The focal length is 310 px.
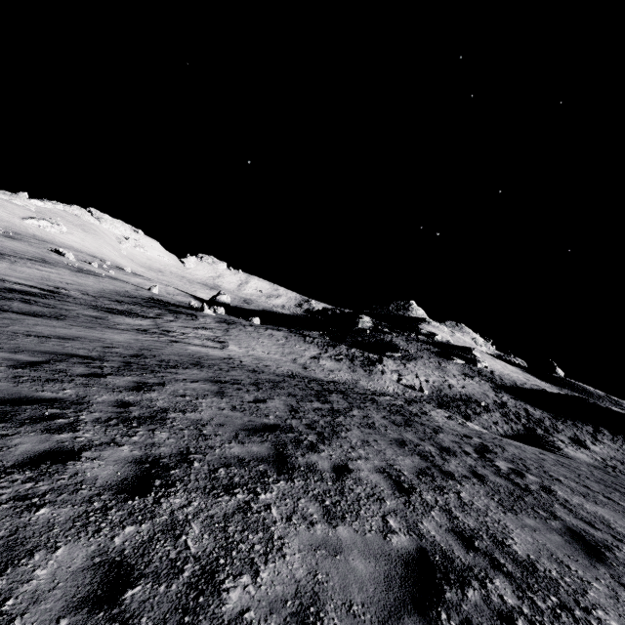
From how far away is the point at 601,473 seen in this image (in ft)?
44.6

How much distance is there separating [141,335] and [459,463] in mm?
15092

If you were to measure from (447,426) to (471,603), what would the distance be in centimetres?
1243

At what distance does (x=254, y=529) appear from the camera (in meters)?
3.17

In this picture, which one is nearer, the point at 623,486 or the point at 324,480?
the point at 324,480

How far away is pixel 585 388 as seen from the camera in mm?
58875

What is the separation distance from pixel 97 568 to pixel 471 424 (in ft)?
69.4

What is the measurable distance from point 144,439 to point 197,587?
2727mm

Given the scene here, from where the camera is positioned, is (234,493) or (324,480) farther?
(324,480)

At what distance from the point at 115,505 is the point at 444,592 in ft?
10.7

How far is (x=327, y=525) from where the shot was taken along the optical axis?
3.60 m

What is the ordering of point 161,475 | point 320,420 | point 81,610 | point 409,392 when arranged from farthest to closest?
point 409,392, point 320,420, point 161,475, point 81,610

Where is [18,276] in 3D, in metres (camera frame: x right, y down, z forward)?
(-21.29, -2.58, 22.59)

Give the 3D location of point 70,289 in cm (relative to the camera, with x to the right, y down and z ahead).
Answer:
(-1914, -182, 2475)

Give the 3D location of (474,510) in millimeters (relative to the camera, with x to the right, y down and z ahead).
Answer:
(2737, 3349, 5293)

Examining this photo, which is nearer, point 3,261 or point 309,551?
point 309,551

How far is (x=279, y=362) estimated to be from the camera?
829 inches

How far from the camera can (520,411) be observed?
26.0 m

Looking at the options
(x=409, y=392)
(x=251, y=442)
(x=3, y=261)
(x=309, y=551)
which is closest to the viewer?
(x=309, y=551)

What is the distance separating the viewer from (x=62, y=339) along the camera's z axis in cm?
993

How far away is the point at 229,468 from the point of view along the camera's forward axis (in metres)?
4.37

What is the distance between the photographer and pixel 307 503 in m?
3.99

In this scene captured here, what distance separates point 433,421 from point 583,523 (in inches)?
330
